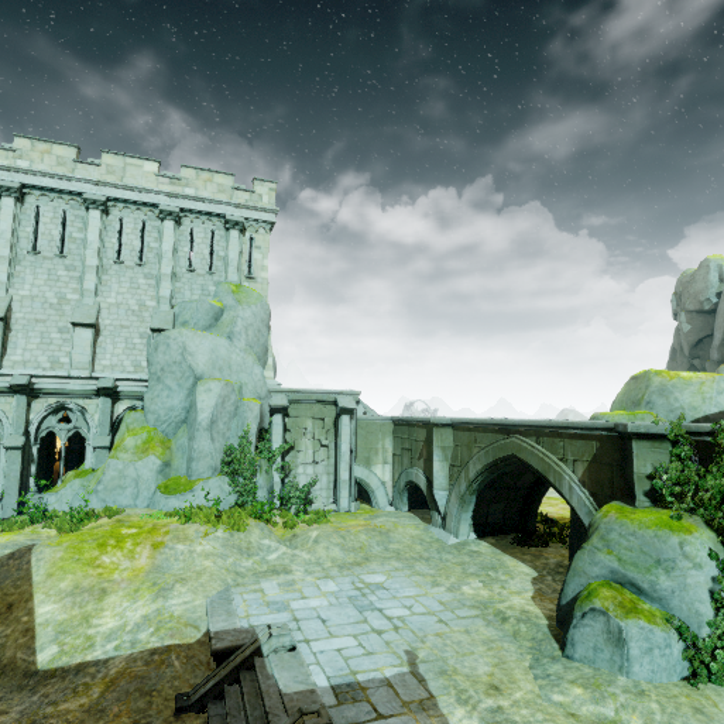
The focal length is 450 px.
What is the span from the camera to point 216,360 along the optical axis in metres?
20.0

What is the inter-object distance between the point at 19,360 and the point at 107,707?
15476 millimetres

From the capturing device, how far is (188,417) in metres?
19.2

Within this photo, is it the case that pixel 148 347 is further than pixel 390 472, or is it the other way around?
pixel 390 472

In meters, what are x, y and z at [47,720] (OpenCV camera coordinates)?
(-6.04, 6.88, 8.25)

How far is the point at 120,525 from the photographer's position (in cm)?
1515

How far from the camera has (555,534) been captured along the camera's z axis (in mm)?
19358

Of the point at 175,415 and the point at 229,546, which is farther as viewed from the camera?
the point at 175,415

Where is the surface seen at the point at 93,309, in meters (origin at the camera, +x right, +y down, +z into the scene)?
(-12.07, -2.32, 19.71)

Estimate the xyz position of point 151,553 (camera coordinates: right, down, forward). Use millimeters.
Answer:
(-6574, 5994, 13654)

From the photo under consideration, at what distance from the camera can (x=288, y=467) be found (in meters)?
22.0

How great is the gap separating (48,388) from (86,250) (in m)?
6.44

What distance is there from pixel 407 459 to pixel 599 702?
15.0 m

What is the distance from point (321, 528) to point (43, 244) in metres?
17.7

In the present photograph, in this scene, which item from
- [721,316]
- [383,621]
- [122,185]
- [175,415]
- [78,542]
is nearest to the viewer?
[383,621]

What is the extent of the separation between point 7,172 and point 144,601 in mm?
19243

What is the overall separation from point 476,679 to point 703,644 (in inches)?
168

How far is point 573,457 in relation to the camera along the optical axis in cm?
1332

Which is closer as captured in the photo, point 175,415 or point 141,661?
point 141,661

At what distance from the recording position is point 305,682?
27.5 feet

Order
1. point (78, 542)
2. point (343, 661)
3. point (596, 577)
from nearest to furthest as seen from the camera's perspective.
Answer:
point (343, 661) < point (596, 577) < point (78, 542)

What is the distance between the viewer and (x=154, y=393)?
19658 mm

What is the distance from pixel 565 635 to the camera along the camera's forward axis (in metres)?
9.70
